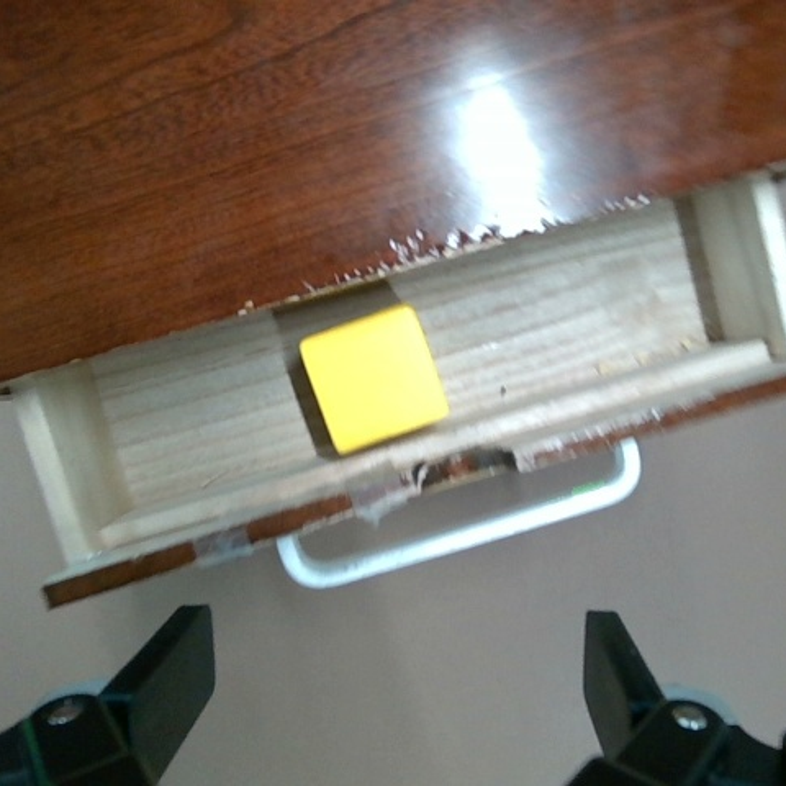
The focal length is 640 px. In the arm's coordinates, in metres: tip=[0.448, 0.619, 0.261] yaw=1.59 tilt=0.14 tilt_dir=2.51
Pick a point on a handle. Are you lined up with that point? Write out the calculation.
Handle: pixel (460, 533)
Spot straight below the gripper: (392, 483)
Offset right in the image ~ 0.028 m
Offset up in the image ~ -0.002 m
Image right, in the arm's axes = (cos(yaw), sin(yaw)) = (cos(1.59), sin(1.59)) = (-0.019, 1.000)
Image up, in the arm's axes = (-sin(yaw), cos(yaw)) = (-1.000, -0.019)
Move = offset right * image right + offset up * image up = 0.028 * (-0.019, 1.000) + (-0.002) * (-1.000, -0.019) = (0.001, 0.028) m
Goal = tip + move = (0.448, 0.619) + (0.001, 0.028) = (0.449, 0.647) m
Distance to move = sqrt(0.001**2 + 0.028**2) = 0.028 m
Lined up (within 0.02 m)? 0.028 >= 0.02, so no
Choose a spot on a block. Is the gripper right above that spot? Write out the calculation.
Block: pixel (375, 379)
Spot straight below the gripper: (392, 483)
Offset right in the image ~ -0.008 m
Offset up in the image ~ 0.067 m
Image right, in the arm's axes = (cos(yaw), sin(yaw)) = (cos(1.59), sin(1.59)) = (-0.019, 1.000)
Image up, in the arm's axes = (-sin(yaw), cos(yaw)) = (-1.000, -0.019)
Move = offset right * image right + offset up * image up = -0.008 * (-0.019, 1.000) + 0.067 * (-1.000, -0.019) = (-0.067, -0.009) m
Goal = tip + move = (0.448, 0.619) + (-0.067, -0.009) = (0.381, 0.610) m
Distance to move = sqrt((-0.067)**2 + (-0.009)**2) = 0.068 m
Lined up (within 0.02 m)? 0.068 >= 0.02, so no
